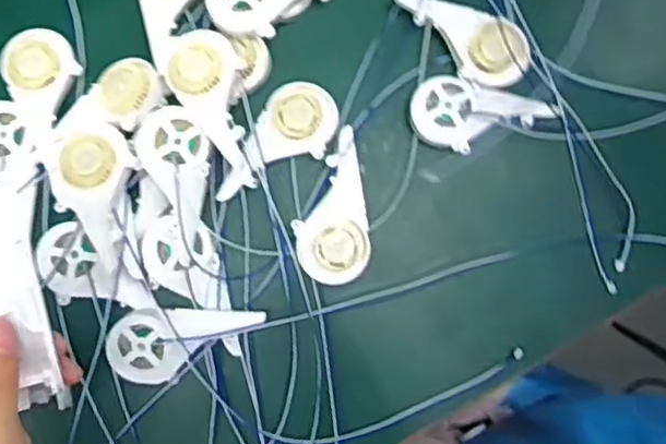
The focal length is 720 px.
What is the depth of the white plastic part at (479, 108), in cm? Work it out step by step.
Endpoints: (424, 80), (553, 118)
Real size ≈ 8.5 cm
Apparent size = sqrt((553 - 424)^2 + (118 - 80)^2) = 134 px
Depth = focal length * real size / apparent size = 720 * 8.5 / 134 = 45.7 cm
